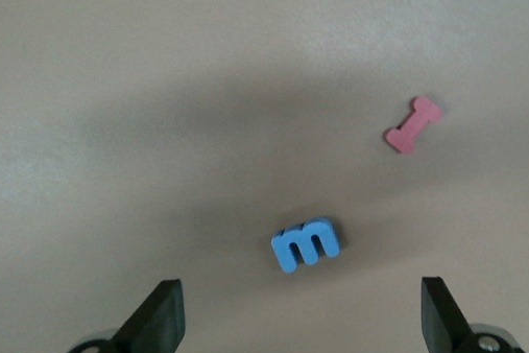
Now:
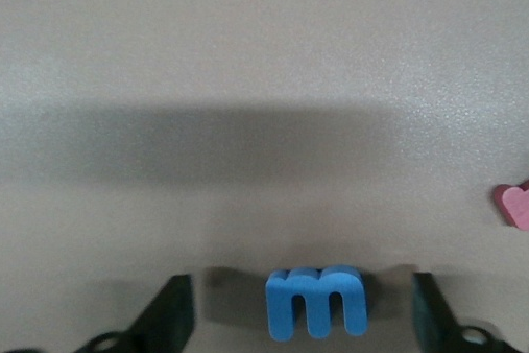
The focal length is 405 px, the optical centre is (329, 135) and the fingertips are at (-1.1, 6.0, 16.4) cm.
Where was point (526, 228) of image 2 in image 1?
[408, 152]
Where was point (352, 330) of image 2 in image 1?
[330, 254]
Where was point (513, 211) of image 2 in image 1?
[397, 144]
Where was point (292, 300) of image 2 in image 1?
[289, 246]
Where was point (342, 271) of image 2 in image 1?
[315, 220]
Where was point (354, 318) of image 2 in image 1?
[330, 247]
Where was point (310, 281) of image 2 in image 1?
[297, 233]
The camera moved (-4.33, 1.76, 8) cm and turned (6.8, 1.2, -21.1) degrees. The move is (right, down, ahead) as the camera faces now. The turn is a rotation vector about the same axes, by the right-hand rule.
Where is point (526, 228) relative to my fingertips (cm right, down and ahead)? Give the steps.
Match in image 1: (408, 152)
Lens distortion: small
Corrected for the turn = (408, 152) rotated by (-6.8, -1.2, 21.1) degrees = (380, 226)
Parallax in x = 380 - 526 = -146 px
Pixels from centre = 380 - 329 = 51 px
Depth = (focal length × move right - pixels from centre × move ahead) / parallax = (405 × (-4.33) - 51 × 8) / (-146) = (-1753.65 - 408) / (-146) = -2161.65 / (-146) = 14.8 cm
Right of the camera = (x - centre x) × depth / focal length = (526 - 329) × 14.8 / 405 = 7.2 cm
Down from the camera = (y - centre y) × depth / focal length = (228 - 135) × 14.8 / 405 = 3.4 cm
From the fingertips = (right, down, depth) - fingertips = (7.2, 3.4, 14.8) - (-1.1, 6.0, 16.4) = (8.3, -2.6, -1.6) cm
Is that point where the fingertips would close? no
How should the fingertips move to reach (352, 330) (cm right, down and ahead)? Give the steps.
Match in image 1: (330, 254)
Lens distortion: small
Corrected for the turn = (330, 254) rotated by (-6.8, -1.2, 21.1) degrees = (268, 298)
Parallax in x = 268 - 352 = -84 px
Pixels from centre = 268 - 329 = -61 px
Depth = (focal length × move right - pixels from centre × move ahead) / parallax = (405 × (-4.33) - (-61) × 8) / (-84) = (-1753.65 - (-488)) / (-84) = -1265.65 / (-84) = 15.1 cm
Right of the camera = (x - centre x) × depth / focal length = (352 - 329) × 15.1 / 405 = 0.9 cm
Down from the camera = (y - centre y) × depth / focal length = (330 - 135) × 15.1 / 405 = 7.3 cm
From the fingertips = (right, down, depth) - fingertips = (0.9, 7.3, 15.1) - (-1.1, 6.0, 16.4) = (2.0, 1.3, -1.3) cm
Is that point where the fingertips would close? maybe
